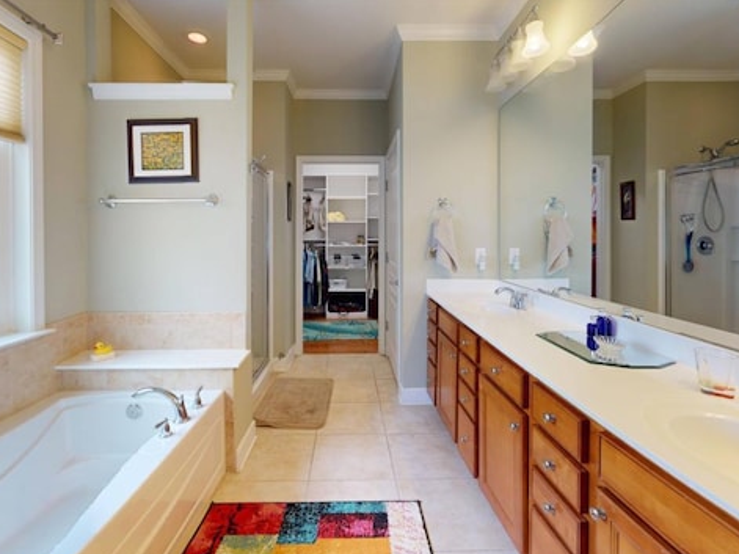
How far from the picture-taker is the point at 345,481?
2.09 metres

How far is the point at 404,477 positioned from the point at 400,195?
200cm

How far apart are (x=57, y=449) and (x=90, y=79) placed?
2.04 metres

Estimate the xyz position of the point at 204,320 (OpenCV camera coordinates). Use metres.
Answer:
(-1.00, 0.27, 2.34)

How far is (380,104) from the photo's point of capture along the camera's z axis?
4.26 m

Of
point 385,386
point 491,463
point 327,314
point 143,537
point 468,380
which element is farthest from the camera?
point 327,314

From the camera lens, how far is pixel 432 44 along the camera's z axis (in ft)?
9.85

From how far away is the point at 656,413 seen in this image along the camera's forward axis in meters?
1.04

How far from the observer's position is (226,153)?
2.31m

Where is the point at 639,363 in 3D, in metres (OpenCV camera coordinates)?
(0.94, 0.30, 1.43)

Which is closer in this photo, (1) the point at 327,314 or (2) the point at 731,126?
(2) the point at 731,126

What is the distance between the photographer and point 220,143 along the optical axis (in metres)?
2.31

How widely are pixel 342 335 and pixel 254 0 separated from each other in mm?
3853

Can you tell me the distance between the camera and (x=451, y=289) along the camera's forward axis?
120 inches

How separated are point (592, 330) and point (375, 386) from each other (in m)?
2.16

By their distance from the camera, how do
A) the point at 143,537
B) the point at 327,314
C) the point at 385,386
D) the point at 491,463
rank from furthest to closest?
the point at 327,314
the point at 385,386
the point at 491,463
the point at 143,537

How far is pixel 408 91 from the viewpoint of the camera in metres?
3.01

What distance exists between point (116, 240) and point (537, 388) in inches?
92.3

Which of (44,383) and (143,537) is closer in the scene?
(143,537)

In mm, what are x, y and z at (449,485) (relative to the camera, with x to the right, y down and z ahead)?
(414, 1099, 2086)

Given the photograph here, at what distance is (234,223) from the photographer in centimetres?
233

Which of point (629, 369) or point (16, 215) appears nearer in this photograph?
point (629, 369)

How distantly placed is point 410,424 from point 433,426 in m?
0.16
